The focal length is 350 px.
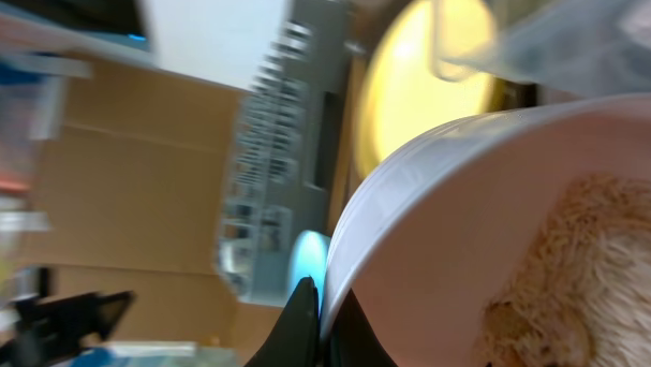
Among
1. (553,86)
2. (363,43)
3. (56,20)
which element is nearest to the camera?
(553,86)

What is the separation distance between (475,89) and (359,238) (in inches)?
8.10

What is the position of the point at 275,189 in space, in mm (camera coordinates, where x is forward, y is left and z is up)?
(480, 70, -8)

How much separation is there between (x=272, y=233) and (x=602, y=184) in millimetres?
403

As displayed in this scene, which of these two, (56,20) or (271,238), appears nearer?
(271,238)

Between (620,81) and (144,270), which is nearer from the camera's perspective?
(620,81)

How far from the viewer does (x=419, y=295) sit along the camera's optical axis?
127 mm

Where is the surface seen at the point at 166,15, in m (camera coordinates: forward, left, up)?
(0.771, 0.360, 0.381)

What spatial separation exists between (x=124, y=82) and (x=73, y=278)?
1.881 feet

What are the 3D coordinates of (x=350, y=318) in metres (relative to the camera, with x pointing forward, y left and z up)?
(0.073, -0.005, -0.028)

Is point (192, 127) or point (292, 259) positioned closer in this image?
point (292, 259)

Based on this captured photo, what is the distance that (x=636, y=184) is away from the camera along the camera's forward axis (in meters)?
0.104

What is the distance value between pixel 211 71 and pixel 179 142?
237 mm

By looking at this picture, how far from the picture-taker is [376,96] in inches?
14.92

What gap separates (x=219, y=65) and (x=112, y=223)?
0.544m

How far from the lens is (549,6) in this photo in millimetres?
208

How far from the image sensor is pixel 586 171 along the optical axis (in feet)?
0.363

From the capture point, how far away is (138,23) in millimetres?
920

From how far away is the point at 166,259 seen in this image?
101.9 cm

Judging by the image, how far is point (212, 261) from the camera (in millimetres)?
1067

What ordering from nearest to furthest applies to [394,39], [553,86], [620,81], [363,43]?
[620,81] < [553,86] < [394,39] < [363,43]

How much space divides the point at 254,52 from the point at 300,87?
0.432 m

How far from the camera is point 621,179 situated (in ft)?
0.350
